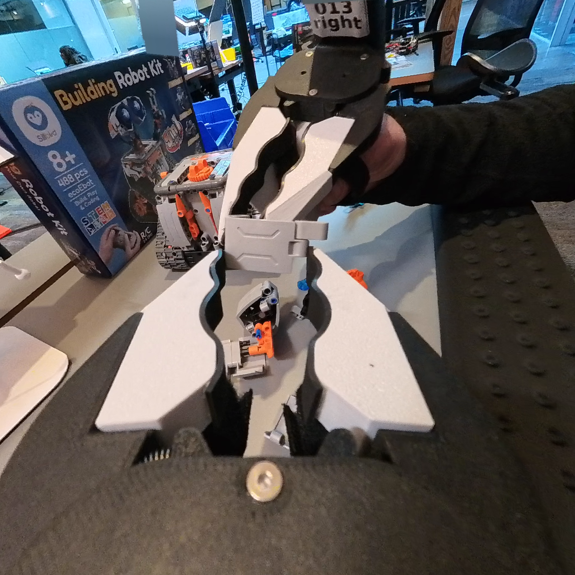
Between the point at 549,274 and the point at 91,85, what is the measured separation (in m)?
0.510

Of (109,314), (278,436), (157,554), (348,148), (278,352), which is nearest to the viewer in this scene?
(157,554)

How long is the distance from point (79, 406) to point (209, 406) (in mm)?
29

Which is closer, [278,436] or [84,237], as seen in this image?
[278,436]

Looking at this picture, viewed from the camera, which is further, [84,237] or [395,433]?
[84,237]

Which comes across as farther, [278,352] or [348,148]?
[278,352]

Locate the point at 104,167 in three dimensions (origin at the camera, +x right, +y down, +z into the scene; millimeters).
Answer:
(-236, -154, 351)

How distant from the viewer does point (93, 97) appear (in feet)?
1.067

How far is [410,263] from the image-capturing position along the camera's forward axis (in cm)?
32.3

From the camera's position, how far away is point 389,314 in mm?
94

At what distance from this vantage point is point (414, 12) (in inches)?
169.27

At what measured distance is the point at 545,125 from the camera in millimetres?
283

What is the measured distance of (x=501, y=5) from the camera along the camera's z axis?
1752 mm

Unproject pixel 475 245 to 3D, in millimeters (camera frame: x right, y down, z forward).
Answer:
(183, -42, 299)

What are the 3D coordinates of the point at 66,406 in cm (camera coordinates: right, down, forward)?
(-5.0, 2.7, 6.2)

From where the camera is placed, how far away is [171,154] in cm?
46.5

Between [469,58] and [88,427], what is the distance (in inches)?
28.67

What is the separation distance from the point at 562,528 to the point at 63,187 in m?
0.474

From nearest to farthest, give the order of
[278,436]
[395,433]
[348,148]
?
[395,433], [348,148], [278,436]

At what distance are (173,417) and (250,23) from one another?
5819 millimetres

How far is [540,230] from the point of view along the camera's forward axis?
0.987ft

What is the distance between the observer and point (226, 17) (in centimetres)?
366.4

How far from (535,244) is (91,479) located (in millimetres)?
364
